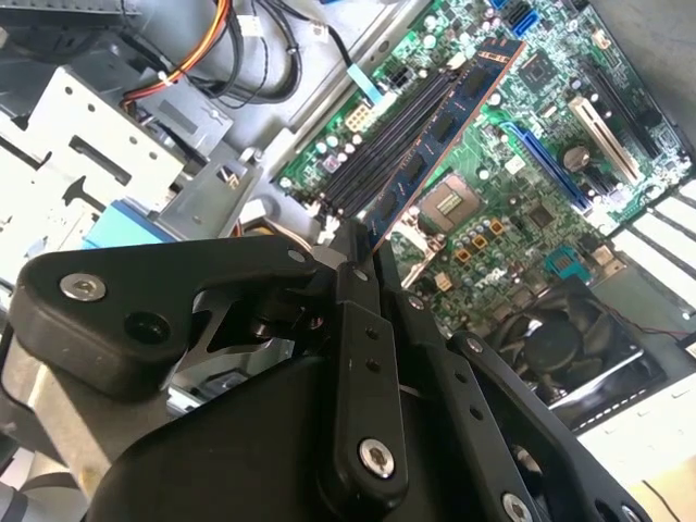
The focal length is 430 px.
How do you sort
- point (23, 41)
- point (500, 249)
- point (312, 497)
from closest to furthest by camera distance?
point (312, 497) < point (23, 41) < point (500, 249)

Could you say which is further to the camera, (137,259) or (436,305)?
(436,305)

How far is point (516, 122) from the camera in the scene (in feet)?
1.069

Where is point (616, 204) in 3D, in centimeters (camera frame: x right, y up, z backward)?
(22.6, 4.7, -35.8)

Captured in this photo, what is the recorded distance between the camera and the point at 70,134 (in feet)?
0.617

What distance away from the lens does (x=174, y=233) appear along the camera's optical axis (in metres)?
0.215

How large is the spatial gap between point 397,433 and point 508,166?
1.036 ft

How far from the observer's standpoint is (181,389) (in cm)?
26.2

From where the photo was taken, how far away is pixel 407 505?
64mm

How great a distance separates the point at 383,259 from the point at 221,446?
86 millimetres

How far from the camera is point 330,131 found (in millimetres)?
329

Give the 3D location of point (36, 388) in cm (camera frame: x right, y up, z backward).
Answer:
(-4.9, -2.0, -6.7)

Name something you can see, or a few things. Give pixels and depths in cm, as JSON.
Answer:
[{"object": "ram", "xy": [440, 124], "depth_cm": 13.7}]

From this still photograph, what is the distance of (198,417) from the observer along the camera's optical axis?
2.54 inches

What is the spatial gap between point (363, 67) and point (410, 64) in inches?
1.35

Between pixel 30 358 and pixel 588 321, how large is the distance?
32.3 centimetres

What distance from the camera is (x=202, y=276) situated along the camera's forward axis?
86 mm
